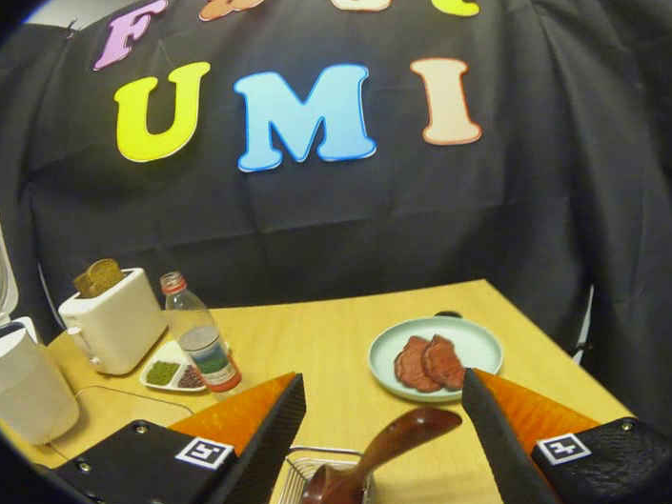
Along the camera's viewing axis, the plastic bottle at pixel (200, 340) is 34.3 cm out.
Pixel (319, 408) lies at roughly 35.9 cm from the camera.
When pixel (514, 455) and pixel (475, 222) are compared by camera distance, the farther is pixel (475, 222).
The distance from the camera to pixel (152, 267) exceeds that to pixel (379, 97) by 11.9 cm.
